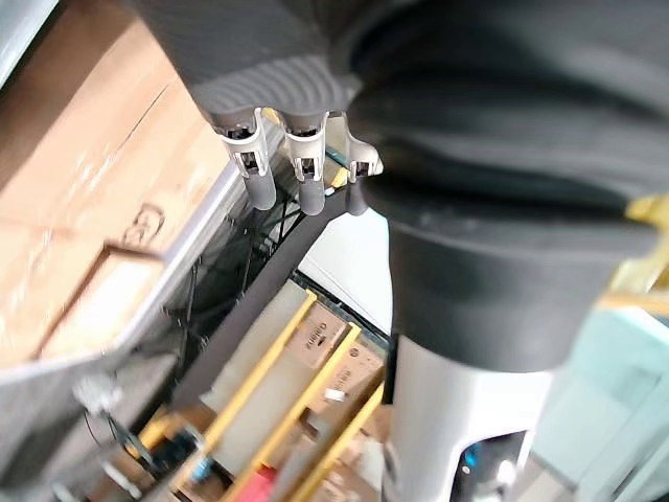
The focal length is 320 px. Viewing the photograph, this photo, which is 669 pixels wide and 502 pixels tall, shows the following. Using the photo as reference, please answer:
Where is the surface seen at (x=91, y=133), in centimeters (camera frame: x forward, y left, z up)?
(35.3, 28.2, 14.2)

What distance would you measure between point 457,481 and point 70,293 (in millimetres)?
610

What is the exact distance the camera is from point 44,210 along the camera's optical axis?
361mm

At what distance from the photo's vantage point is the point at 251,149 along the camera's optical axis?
136 millimetres

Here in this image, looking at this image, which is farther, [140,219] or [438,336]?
[140,219]

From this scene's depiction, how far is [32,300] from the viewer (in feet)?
1.414

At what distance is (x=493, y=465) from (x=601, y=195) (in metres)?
0.057

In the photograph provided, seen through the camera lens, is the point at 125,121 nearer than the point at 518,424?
No

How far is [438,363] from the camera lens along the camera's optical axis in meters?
0.066

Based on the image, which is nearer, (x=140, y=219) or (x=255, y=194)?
(x=255, y=194)

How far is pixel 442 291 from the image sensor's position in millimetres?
62

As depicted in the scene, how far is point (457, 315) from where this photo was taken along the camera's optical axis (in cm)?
6.1

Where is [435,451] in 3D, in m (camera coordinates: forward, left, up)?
(0.069, -0.020, -0.041)

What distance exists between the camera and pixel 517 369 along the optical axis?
61 millimetres

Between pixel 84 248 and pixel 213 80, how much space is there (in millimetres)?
502

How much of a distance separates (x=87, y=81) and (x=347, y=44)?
39.0 cm

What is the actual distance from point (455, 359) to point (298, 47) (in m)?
0.074

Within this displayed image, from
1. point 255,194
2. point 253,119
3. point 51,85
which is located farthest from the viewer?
point 51,85

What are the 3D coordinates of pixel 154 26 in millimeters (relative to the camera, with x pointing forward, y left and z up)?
(72, 43, 54)

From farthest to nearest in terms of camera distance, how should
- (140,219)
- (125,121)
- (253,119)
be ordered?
(140,219) > (125,121) > (253,119)

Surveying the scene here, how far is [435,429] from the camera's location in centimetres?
6.8

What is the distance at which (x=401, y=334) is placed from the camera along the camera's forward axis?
7.3cm

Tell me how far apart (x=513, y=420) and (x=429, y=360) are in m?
0.021
